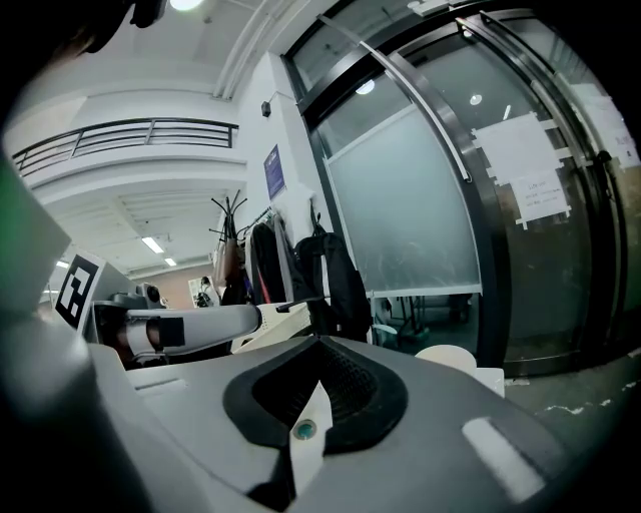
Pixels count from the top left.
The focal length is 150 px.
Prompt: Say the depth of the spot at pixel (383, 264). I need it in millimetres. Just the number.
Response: 1075

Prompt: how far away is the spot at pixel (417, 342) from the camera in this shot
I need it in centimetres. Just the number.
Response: 130.0

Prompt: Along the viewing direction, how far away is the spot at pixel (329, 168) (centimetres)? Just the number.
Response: 126.1

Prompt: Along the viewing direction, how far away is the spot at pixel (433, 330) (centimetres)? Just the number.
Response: 132.1

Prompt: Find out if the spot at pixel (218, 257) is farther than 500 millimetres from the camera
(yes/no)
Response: yes

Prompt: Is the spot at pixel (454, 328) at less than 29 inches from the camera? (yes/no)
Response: no

